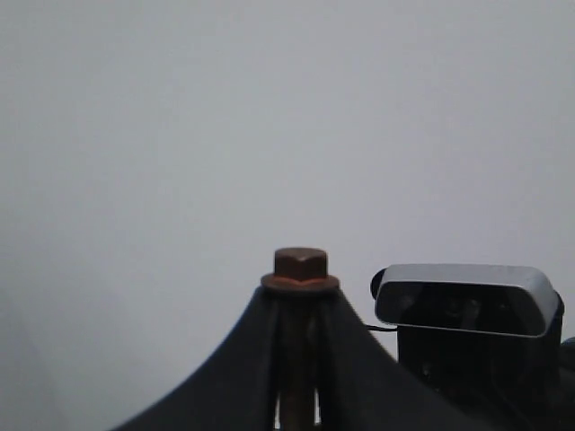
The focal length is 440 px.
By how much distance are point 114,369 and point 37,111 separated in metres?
0.434

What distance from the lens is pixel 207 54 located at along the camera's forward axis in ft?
1.990

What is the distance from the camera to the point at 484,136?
0.542 metres

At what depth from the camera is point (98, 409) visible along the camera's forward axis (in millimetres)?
768

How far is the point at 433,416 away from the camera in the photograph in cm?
6.4

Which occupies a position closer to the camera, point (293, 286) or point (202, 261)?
point (293, 286)

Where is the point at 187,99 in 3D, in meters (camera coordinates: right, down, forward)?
(-0.142, -0.137, 0.626)

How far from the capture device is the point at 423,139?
56.0 centimetres

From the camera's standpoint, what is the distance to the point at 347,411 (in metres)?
0.069

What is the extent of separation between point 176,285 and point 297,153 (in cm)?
28.2

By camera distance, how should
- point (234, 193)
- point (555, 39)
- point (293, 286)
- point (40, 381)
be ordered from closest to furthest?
point (293, 286) < point (555, 39) < point (234, 193) < point (40, 381)

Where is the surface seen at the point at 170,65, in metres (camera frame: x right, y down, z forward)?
(-0.165, -0.183, 0.622)

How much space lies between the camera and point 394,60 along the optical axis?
0.556 metres

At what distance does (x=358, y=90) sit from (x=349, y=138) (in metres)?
0.062

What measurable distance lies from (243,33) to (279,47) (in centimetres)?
5.2

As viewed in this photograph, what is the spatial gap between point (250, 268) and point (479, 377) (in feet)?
1.505

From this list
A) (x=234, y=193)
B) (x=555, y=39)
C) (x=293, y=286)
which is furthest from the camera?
(x=234, y=193)

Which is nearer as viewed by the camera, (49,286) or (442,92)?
(442,92)

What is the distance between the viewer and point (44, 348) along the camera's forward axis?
76.4 centimetres

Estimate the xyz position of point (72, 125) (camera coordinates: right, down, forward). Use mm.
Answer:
(-327, -108, 677)

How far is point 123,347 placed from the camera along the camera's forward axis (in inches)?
28.88

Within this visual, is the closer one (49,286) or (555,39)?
(555,39)

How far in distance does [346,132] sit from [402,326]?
0.387 meters
